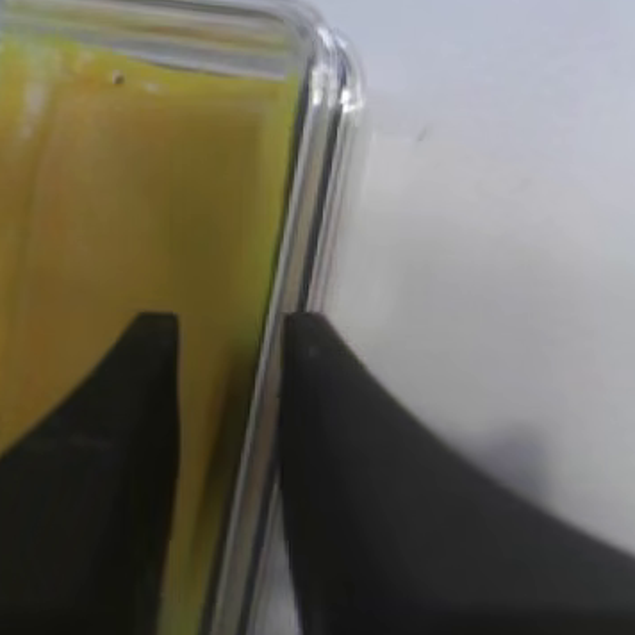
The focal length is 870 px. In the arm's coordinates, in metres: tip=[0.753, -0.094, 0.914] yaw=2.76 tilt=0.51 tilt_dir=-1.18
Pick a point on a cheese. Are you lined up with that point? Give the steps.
Cheese: pixel (102, 207)
Where the gripper would land: (346, 350)
Offset right in the picture ≈ -0.036 m
Offset up in the picture ≈ 0.031 m
Picture right, in the arm's axes = (cos(yaw), sin(yaw)) = (cos(2.76), sin(2.76)) = (-0.928, 0.372)
Picture up, in the arm's axes = (-sin(yaw), cos(yaw)) = (-0.372, -0.928)
Move = offset right × picture right + offset up × picture up = -0.036 × (-0.928, 0.372) + 0.031 × (-0.372, -0.928) = (0.022, -0.042) m
Goal = tip + move = (0.753, -0.094) + (0.022, -0.042) = (0.775, -0.136) m
Length of the move = √(0.022² + (-0.042)²) = 0.047 m
Lined up (within 0.02 m)? 0.047 ≥ 0.02, so no
